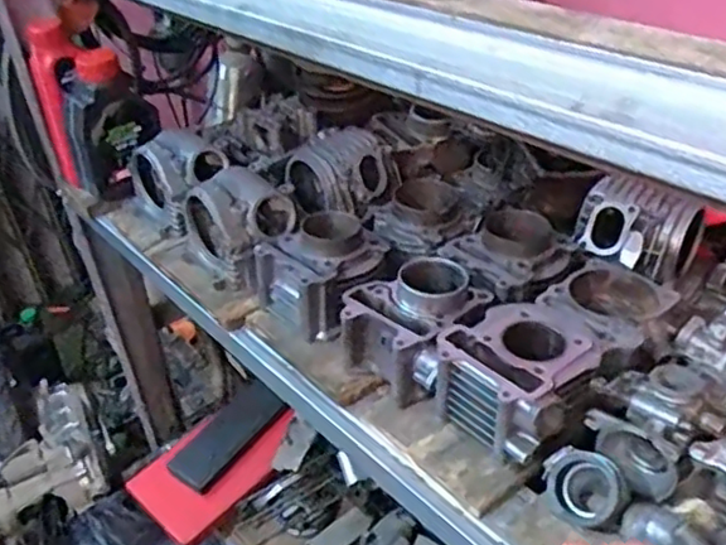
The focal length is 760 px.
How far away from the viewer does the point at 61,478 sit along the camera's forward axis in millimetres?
1576

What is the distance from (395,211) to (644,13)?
429mm

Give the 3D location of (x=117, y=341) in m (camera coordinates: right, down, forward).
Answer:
(-0.390, 0.109, 1.181)

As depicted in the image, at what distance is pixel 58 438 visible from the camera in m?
1.64

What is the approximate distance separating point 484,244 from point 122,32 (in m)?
0.61

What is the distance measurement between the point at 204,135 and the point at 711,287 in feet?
1.98

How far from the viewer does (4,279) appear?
2.26 metres

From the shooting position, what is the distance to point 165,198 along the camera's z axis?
3.083ft

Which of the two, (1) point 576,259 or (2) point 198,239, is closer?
(1) point 576,259

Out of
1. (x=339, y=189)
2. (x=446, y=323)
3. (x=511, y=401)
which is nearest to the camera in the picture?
(x=511, y=401)

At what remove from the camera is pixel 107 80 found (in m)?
0.92

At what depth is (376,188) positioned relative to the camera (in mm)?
885

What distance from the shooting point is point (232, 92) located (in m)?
1.32

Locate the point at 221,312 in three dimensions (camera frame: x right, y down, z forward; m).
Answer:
(-0.153, 0.043, 0.806)

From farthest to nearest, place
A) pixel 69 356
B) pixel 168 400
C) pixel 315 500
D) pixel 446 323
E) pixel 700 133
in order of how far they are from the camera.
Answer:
1. pixel 69 356
2. pixel 168 400
3. pixel 315 500
4. pixel 446 323
5. pixel 700 133

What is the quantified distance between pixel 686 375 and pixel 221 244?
0.48m

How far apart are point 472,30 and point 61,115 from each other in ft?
2.27

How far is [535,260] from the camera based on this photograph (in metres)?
0.75

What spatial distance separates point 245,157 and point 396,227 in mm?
251

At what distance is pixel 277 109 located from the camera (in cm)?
99.7

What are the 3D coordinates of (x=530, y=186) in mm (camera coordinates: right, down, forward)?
(174, -90, 805)

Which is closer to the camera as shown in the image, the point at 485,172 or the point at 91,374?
the point at 485,172
